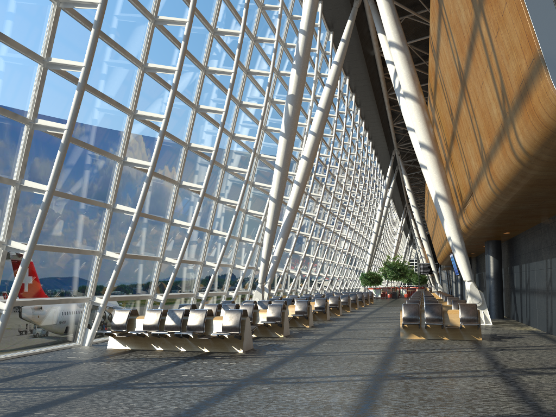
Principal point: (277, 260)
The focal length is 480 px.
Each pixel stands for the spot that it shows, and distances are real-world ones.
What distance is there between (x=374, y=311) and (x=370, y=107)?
17.1 metres

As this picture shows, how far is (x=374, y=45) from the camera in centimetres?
2631

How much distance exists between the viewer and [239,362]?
8.48 metres

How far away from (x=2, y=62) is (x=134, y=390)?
5.84 metres

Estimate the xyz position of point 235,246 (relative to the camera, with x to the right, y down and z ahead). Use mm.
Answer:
(-1684, -563, 18917)

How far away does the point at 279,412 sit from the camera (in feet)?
16.8

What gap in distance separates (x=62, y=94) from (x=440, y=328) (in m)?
9.85

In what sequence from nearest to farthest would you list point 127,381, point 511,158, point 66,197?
1. point 127,381
2. point 511,158
3. point 66,197

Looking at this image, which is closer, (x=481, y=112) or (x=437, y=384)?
(x=437, y=384)

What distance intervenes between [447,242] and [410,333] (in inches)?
589

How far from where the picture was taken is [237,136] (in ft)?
53.2

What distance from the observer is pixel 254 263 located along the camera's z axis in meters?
21.5

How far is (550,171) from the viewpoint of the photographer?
7291 millimetres

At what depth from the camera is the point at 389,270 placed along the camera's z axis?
4847 centimetres

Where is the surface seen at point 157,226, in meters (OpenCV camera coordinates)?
(-3.35, -0.94, 13.34)

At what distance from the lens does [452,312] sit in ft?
39.1

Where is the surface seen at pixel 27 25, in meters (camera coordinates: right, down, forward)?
(-4.26, -3.99, 8.15)

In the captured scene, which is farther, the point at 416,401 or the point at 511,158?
the point at 511,158

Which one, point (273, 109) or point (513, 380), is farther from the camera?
point (273, 109)

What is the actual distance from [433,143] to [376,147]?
30.1m

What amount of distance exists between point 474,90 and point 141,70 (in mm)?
7248

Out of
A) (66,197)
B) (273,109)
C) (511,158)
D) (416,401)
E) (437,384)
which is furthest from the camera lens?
(273,109)

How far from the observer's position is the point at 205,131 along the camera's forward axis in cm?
1466
